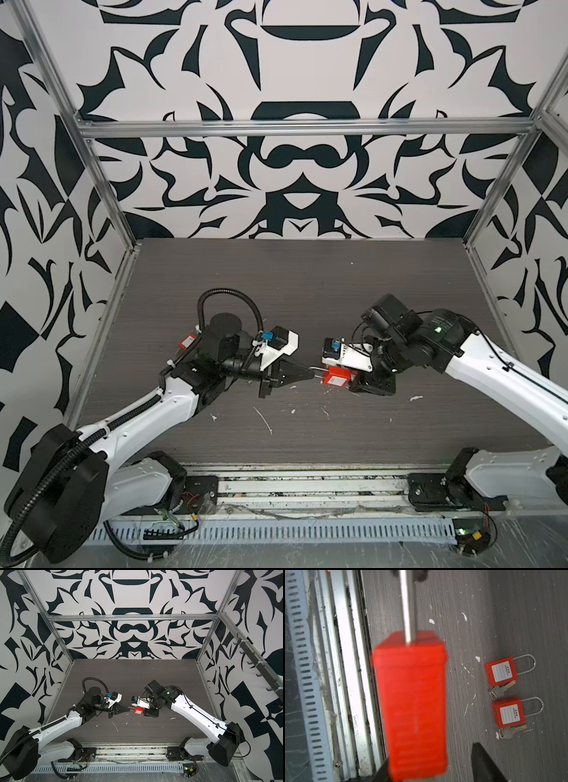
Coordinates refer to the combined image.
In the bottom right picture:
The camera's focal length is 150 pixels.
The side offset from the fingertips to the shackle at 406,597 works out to 0.9 cm to the left.
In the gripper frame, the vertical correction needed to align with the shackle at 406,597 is 8.4 cm up.
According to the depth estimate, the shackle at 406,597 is 4.5 cm from the camera.
